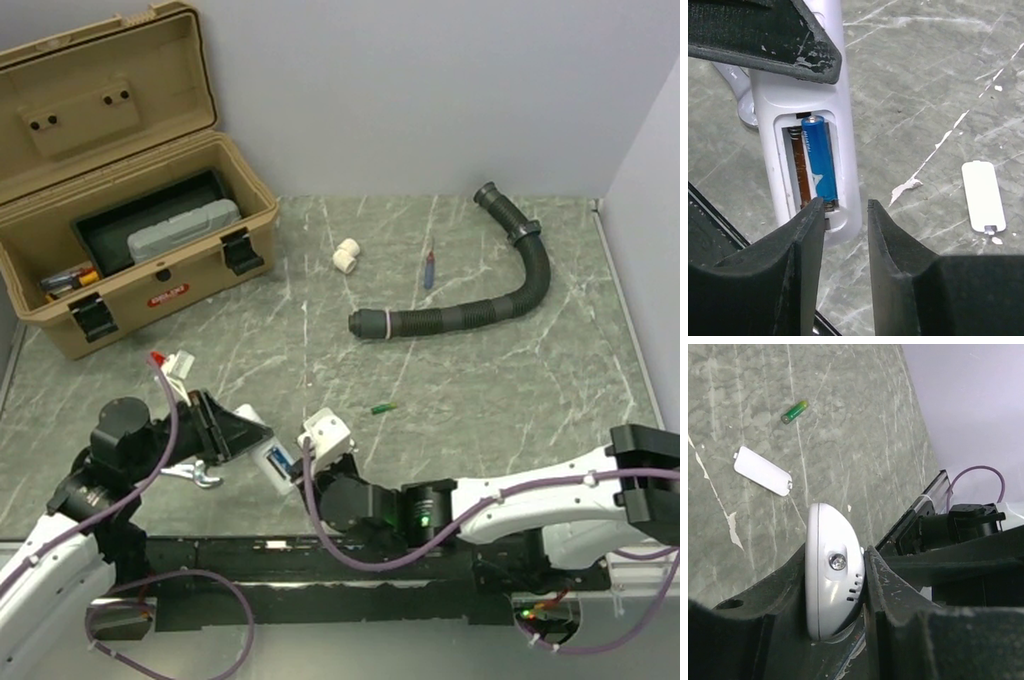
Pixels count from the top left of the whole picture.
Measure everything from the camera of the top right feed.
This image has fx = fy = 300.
TCP lateral offset to the blue battery near 819,166 = 1 cm left
viewer distance to the blue battery near 819,166 = 14 cm
